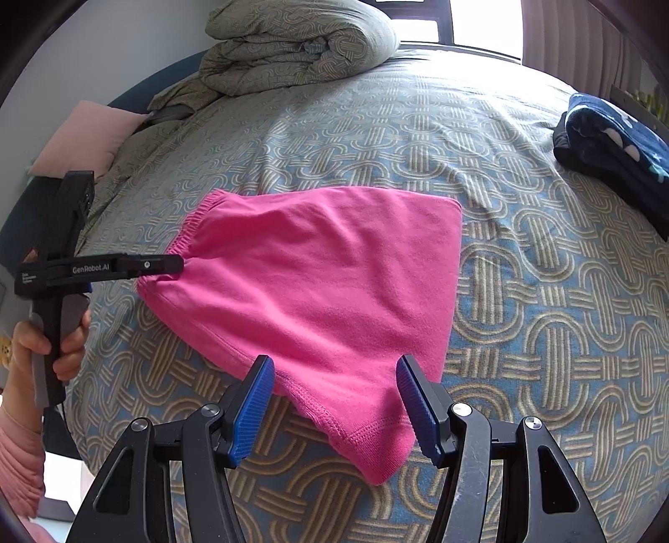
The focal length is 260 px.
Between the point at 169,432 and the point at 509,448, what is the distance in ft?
0.374

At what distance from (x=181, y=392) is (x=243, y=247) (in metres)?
0.134

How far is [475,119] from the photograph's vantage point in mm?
303

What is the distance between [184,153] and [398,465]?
0.691 meters

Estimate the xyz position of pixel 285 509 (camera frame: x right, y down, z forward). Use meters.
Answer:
(-0.032, 0.137, 0.118)

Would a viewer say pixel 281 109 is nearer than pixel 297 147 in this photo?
No

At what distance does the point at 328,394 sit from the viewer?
12.6 centimetres

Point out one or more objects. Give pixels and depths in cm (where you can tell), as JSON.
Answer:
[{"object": "bunched duvet", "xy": [293, 46]}, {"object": "pink pillow", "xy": [84, 138]}, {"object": "pants", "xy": [326, 284], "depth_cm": 17.1}]

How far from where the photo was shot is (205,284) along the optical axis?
0.186 meters

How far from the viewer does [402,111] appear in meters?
0.346

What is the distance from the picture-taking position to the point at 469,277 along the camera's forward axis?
175 millimetres

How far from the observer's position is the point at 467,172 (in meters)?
0.237

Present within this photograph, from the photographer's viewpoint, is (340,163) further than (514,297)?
Yes

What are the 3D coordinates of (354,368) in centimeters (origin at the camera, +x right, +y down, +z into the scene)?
(1.0, 4.2, 13.9)

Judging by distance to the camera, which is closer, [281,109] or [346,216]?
[346,216]

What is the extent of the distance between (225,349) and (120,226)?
475 mm

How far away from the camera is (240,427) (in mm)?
71

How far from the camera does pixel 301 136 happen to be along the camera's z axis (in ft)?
1.178
